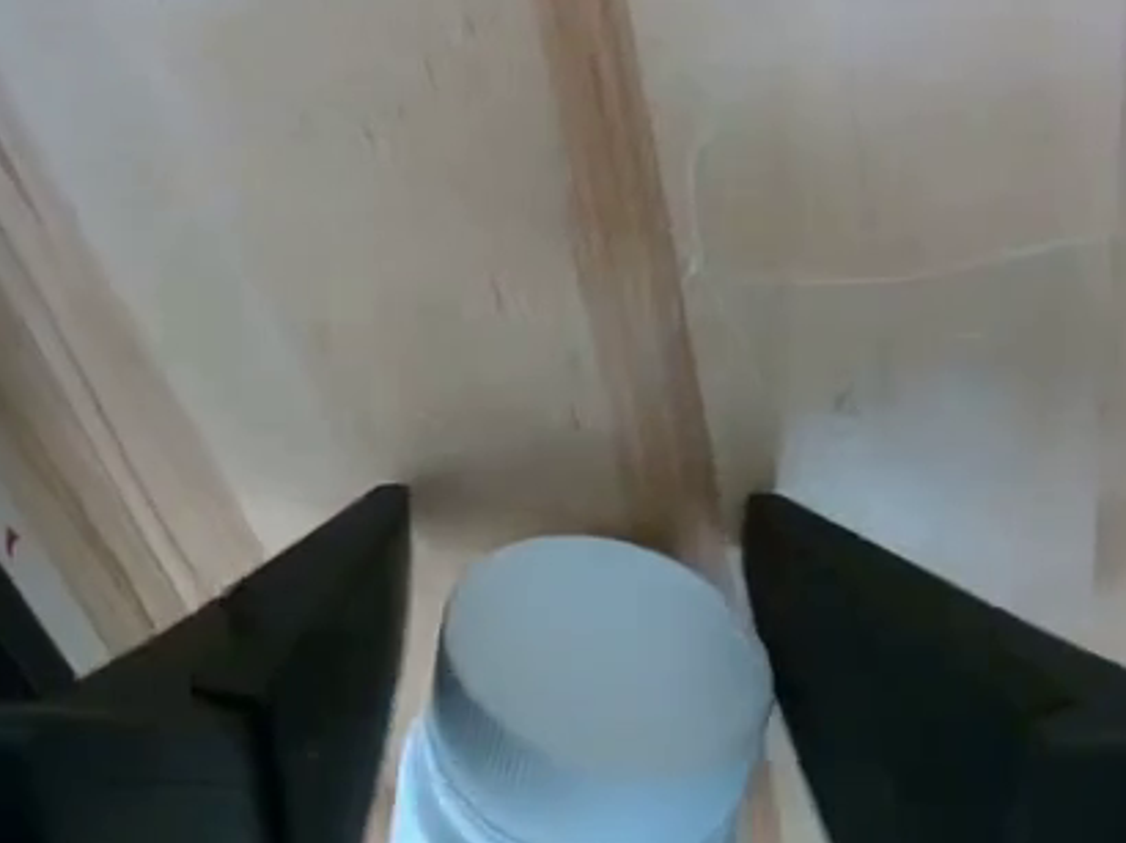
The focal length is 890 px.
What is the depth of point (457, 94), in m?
0.090
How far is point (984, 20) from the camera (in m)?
0.082
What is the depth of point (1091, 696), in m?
0.061
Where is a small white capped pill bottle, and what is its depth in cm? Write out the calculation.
Position in the image: (605, 704)
Opposite edges: (429, 702), (770, 702)
Span in the image = 770 - 429 = 341 px
True span ≈ 3.5 cm
Depth = focal length · true span / span in the image = 890 · 3.5 / 341 = 9.1 cm
